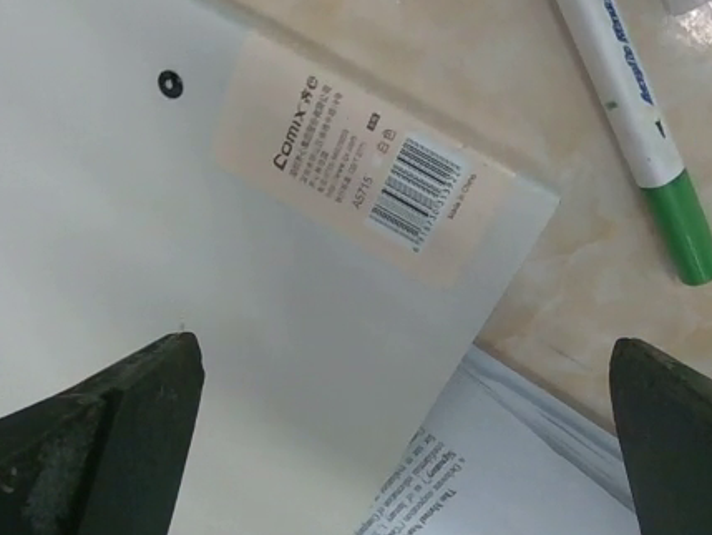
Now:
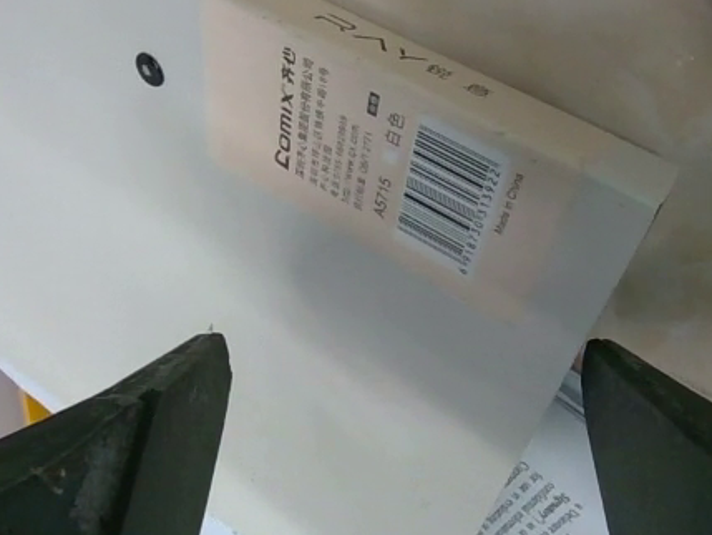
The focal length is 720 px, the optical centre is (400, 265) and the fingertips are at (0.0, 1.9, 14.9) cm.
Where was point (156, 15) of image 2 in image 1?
[193, 43]
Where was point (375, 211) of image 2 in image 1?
[353, 203]
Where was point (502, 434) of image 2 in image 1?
[417, 392]
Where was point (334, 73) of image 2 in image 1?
[347, 98]
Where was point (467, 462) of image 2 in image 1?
[382, 430]
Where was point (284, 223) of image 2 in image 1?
[268, 216]
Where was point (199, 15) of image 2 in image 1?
[240, 47]
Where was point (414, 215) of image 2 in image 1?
[385, 205]
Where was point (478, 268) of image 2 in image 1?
[428, 246]
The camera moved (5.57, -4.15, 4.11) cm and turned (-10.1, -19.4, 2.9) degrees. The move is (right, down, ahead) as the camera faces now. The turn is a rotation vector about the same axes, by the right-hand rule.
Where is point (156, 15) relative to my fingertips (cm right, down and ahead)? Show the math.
Match in image 1: (193, 43)
Lens distortion: small
With the camera's turn undone = (193, 43) rotated by (10.1, 19.4, -2.9) degrees = (423, -88)
Disparity in x = 423 − 156 = 267 px
Pixels from centre = 423 − 400 = 23 px
Depth = (focal length × move right − pixels from centre × move ahead) ÷ disparity = (720 × 5.57 − 23 × 4.11) ÷ 267 = (4010.4 − 94.53) ÷ 267 = 3915.87 ÷ 267 = 14.7 cm
Right of the camera = (x − centre x) × depth ÷ focal length = (156 − 400) × 14.7 ÷ 720 = -5.0 cm
Down from the camera = (y − centre y) × depth ÷ focal length = (15 − 265) × 14.7 ÷ 720 = -5.1 cm
From the fingertips = (right, down, depth) − fingertips = (-5.0, -5.1, 14.7) − (0.0, 1.9, 14.9) = (-5.0, -7.0, -0.2) cm
Would closing now pinch that exact spot? no
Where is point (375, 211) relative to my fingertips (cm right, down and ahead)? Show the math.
Match in image 1: (353, 203)
Lens distortion: small
With the camera's turn undone = (353, 203) rotated by (10.1, 19.4, -2.9) degrees = (598, 62)
Disparity in x = 598 − 375 = 223 px
Pixels from centre = 598 − 400 = 198 px
Depth = (focal length × move right − pixels from centre × move ahead) ÷ disparity = (720 × 5.57 − 198 × 4.11) ÷ 223 = (4010.4 − 813.78) ÷ 223 = 3196.62 ÷ 223 = 14.3 cm
Right of the camera = (x − centre x) × depth ÷ focal length = (375 − 400) × 14.3 ÷ 720 = -0.5 cm
Down from the camera = (y − centre y) × depth ÷ focal length = (211 − 265) × 14.3 ÷ 720 = -1.1 cm
From the fingertips = (right, down, depth) − fingertips = (-0.5, -1.1, 14.3) − (0.0, 1.9, 14.9) = (-0.5, -3.0, -0.6) cm
Would closing now pinch that exact spot? no
